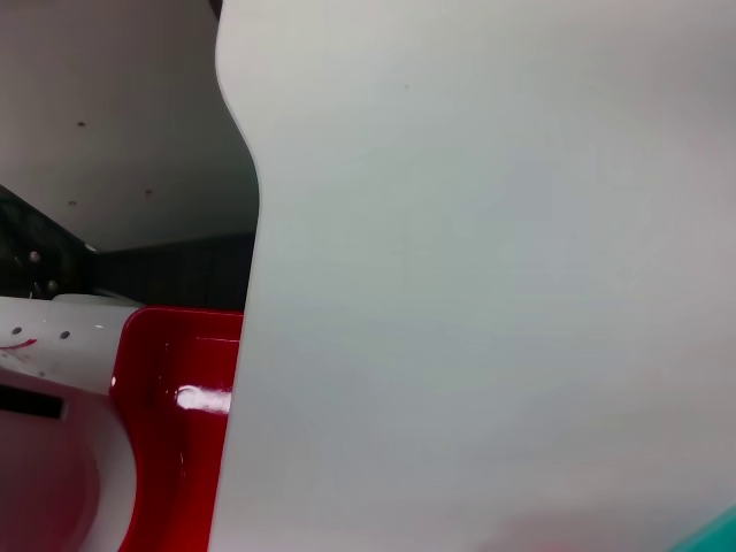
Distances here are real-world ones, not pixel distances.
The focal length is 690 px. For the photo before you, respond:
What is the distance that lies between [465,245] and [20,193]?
0.733 metres

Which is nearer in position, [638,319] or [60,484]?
[638,319]

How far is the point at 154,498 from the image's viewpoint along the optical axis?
0.634 meters

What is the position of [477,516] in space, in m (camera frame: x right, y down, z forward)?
(0.028, 0.065, 0.192)

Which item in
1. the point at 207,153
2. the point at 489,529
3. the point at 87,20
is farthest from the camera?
the point at 207,153

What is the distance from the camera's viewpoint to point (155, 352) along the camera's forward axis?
70.1 centimetres

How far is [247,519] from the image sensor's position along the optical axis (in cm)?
19.9

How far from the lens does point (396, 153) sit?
22.6 cm

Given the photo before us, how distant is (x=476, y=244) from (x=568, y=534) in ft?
0.282

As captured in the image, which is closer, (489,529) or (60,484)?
(489,529)

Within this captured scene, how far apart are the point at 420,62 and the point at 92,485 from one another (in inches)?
19.85

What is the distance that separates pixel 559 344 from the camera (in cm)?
20.3

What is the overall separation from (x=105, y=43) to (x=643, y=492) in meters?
0.540

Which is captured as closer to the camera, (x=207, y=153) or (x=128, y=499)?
(x=128, y=499)

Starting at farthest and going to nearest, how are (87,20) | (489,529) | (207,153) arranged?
(207,153), (87,20), (489,529)

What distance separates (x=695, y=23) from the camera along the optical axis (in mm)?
228

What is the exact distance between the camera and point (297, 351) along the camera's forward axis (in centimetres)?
21.1

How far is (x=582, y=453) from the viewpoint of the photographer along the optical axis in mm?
194

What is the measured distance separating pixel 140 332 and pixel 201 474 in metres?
0.149

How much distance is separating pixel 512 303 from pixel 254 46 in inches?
4.96

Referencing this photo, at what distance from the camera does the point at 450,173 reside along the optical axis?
0.730 feet

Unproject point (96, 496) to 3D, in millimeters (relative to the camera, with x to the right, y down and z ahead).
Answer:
(-237, 183, 597)

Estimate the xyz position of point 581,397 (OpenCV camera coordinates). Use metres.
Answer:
(0.058, 0.033, 0.199)
